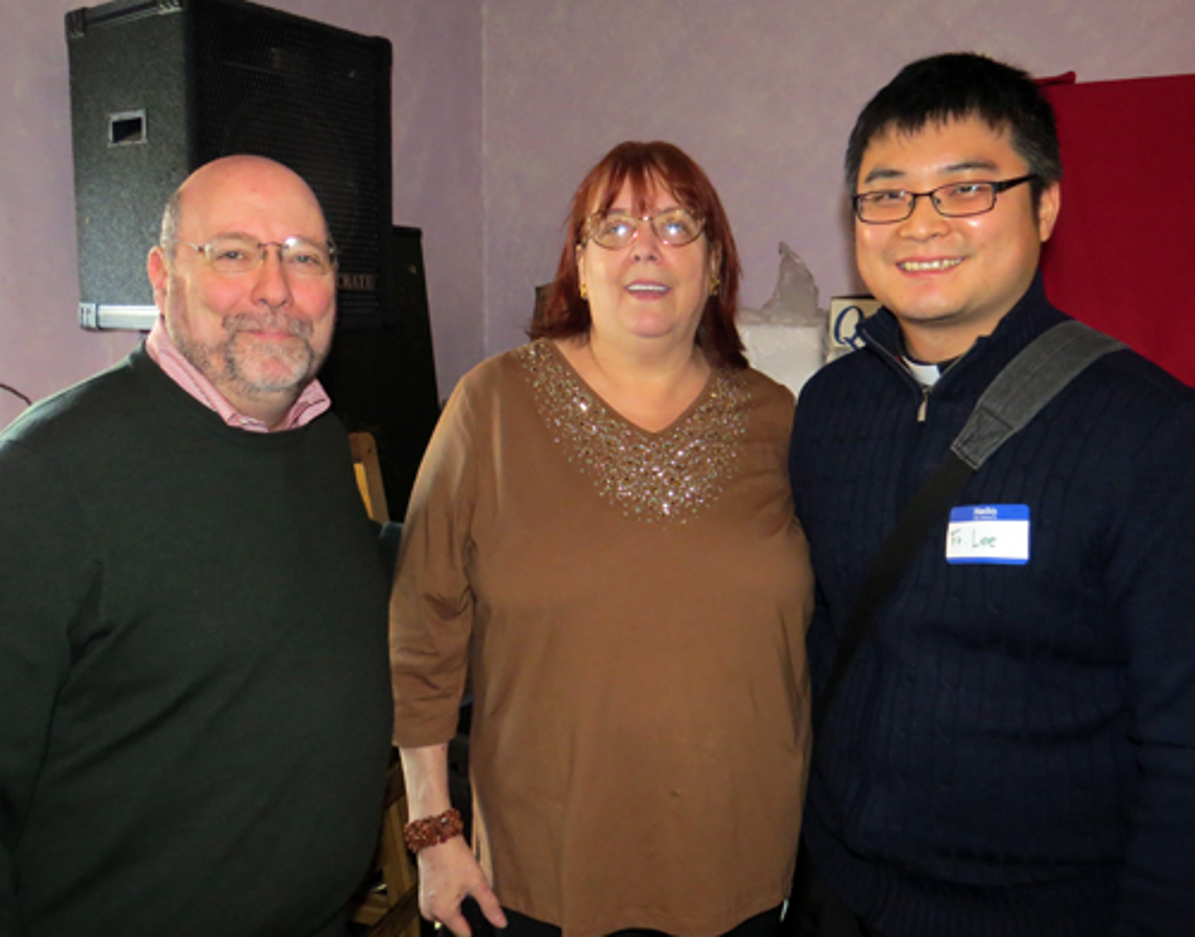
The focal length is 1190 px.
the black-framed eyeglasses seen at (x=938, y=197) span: 15.1 cm
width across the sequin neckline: 20.2 cm
